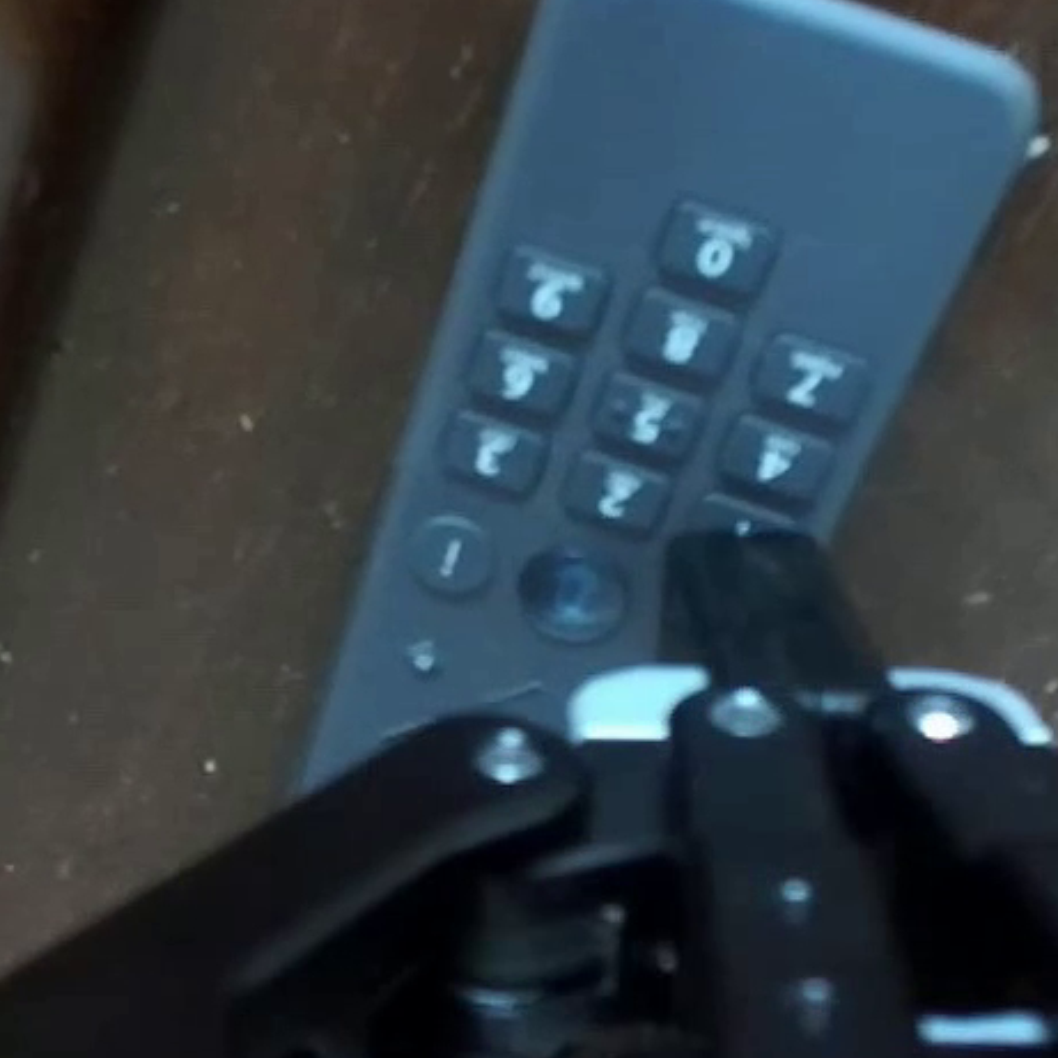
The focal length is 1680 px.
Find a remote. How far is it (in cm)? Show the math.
Position in the image: (758, 154)
Opposite edges: (435, 345), (857, 480)
Apparent span = sqrt((857 - 435)^2 + (480 - 345)^2) = 443 px
Real span ≈ 4.4 cm
Depth = focal length * real span / apparent span = 1680 * 4.4 / 443 = 16.7 cm
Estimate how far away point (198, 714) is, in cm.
22.3
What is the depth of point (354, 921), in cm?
10.2
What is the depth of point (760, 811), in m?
0.11
